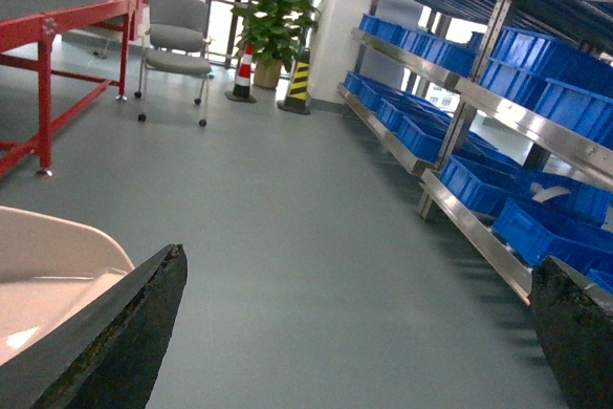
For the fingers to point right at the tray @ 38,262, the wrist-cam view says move down.
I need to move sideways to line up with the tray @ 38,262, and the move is 18.6 cm left.
